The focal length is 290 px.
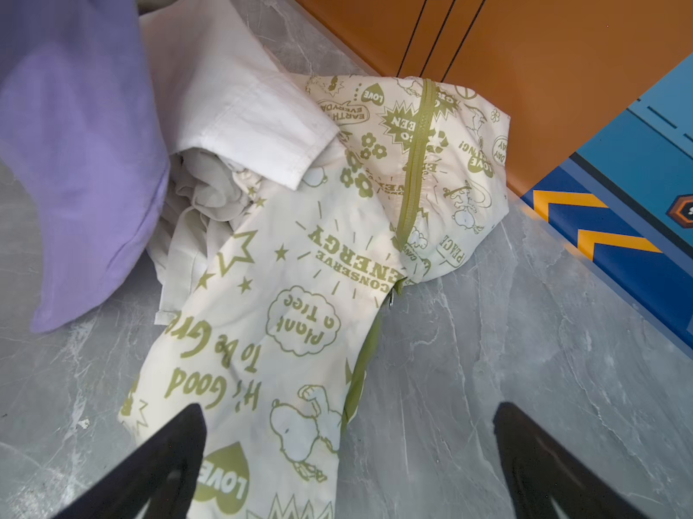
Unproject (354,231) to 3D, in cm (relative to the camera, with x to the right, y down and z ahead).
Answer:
(0.6, -2.0, 22.2)

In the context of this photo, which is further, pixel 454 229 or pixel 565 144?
pixel 565 144

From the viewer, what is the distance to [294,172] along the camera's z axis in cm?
18.9

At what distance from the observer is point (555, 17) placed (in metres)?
0.313

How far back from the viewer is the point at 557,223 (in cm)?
44.5

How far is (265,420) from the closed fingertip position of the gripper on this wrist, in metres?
0.118

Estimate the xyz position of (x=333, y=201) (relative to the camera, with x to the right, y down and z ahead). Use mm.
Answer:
(-10, -40, 211)

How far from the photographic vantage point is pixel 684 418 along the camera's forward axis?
34.6 centimetres

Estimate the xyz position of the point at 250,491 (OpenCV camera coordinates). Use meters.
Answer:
(-0.057, 0.129, 0.178)

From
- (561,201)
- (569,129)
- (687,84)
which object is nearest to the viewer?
(687,84)

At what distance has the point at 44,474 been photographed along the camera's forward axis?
21.6 cm

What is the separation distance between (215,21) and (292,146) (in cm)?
10.2

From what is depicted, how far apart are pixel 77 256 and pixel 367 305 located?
0.750ft

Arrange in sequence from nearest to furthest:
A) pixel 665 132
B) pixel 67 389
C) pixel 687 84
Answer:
1. pixel 67 389
2. pixel 687 84
3. pixel 665 132

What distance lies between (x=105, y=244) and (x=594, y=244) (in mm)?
584

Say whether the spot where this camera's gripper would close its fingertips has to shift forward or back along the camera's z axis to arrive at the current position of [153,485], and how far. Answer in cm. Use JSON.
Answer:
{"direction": "back", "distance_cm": 2.3}

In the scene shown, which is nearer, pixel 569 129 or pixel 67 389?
pixel 67 389

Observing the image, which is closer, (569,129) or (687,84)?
(687,84)

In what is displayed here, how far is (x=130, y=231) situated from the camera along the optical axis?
207mm

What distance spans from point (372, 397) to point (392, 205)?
0.175m

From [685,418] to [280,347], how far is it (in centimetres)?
48.5

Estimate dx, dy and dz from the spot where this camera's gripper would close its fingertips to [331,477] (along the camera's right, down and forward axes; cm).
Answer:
(-1.1, 9.3, 11.0)

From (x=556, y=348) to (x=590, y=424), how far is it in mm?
76

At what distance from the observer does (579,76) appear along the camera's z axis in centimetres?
32.9

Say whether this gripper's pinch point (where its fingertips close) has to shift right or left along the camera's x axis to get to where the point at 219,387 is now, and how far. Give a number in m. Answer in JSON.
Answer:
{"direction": "left", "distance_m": 0.075}

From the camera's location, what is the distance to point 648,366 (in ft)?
1.193

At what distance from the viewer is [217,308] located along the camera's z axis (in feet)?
0.581
